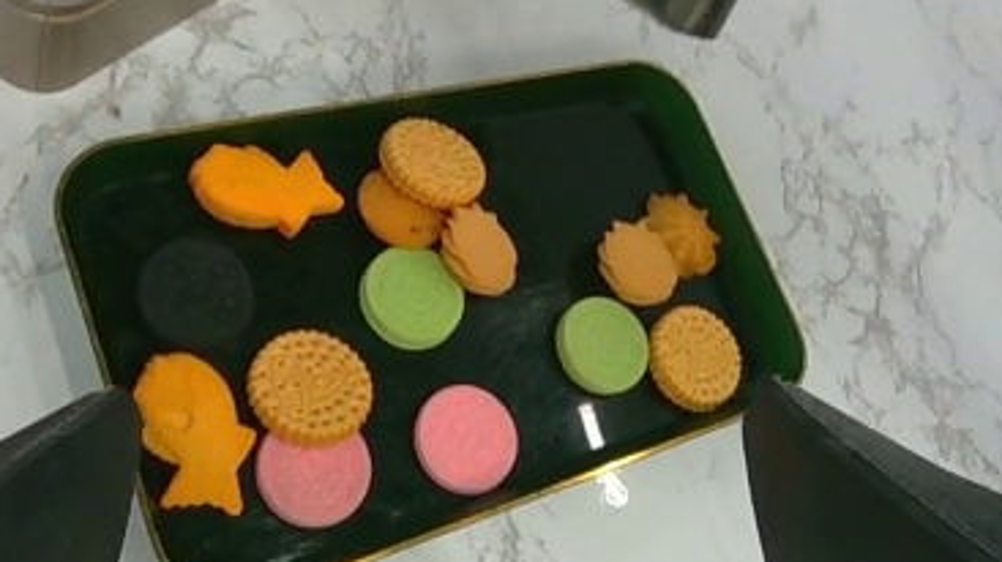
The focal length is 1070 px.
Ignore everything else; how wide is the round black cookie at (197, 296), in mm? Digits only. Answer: 42
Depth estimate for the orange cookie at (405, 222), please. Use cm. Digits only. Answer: 45
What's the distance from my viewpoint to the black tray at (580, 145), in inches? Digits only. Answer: 21
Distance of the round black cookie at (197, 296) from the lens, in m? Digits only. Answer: 0.41
